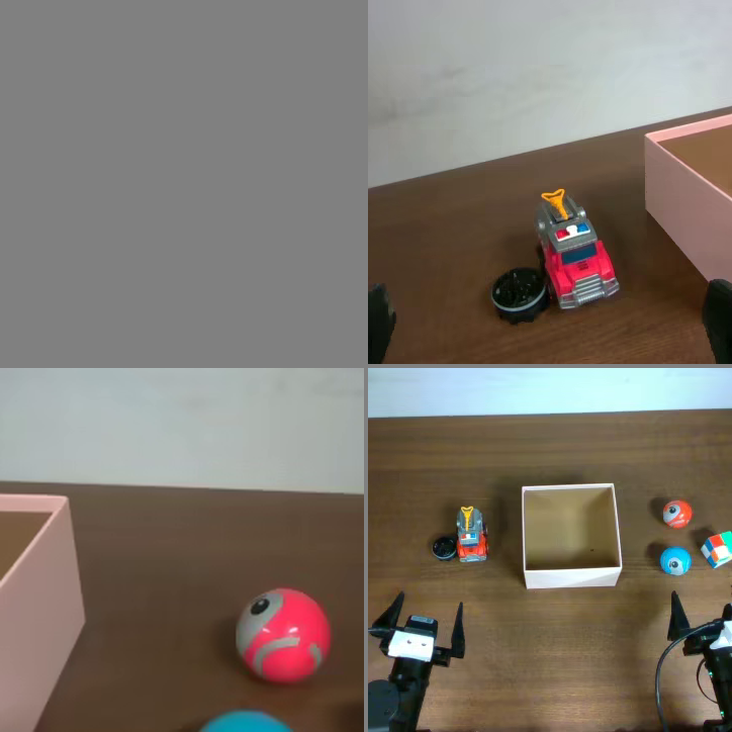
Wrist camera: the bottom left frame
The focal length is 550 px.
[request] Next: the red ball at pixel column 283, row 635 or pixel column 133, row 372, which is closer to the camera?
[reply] The red ball at pixel column 283, row 635
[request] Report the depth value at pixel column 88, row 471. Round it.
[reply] 66 cm
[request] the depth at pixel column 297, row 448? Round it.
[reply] 61 cm
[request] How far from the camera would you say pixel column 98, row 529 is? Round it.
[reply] 55 cm
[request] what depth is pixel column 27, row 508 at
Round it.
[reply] 37 cm
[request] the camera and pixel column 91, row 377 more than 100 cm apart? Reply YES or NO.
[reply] NO
